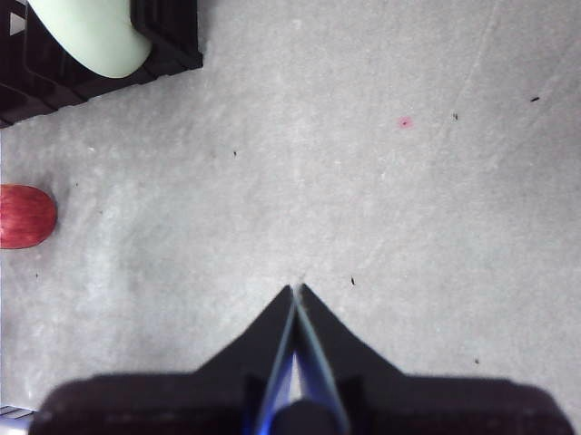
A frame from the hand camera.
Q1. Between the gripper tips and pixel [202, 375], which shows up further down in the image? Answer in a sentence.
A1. In the image, pixel [202, 375] appears further down.

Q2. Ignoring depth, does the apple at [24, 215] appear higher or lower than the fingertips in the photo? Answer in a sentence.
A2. The apple at [24, 215] is higher in the photo.

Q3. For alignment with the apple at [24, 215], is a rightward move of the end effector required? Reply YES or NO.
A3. NO

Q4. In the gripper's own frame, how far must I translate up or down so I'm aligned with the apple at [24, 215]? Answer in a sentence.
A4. In the gripper's own frame, the vertical correction needed to align with the apple at [24, 215] is 3.4 in down.

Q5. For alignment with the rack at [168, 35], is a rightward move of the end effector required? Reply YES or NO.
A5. NO

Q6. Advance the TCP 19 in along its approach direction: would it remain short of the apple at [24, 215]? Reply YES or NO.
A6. NO

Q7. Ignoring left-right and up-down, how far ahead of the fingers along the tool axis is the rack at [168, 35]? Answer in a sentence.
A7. The forward offset of the rack at [168, 35] from the gripper's fingertips along the gripper's axis is 11.6 in.

